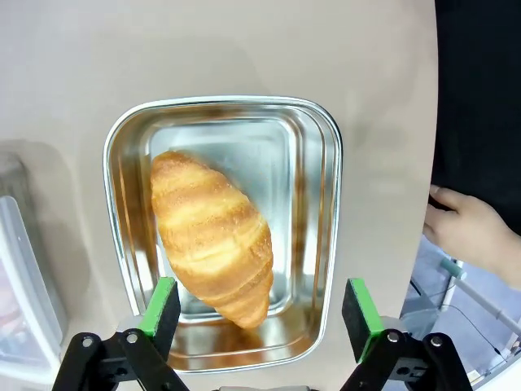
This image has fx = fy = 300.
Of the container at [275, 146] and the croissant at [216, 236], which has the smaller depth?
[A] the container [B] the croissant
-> B
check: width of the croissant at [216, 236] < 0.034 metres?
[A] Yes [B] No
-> B
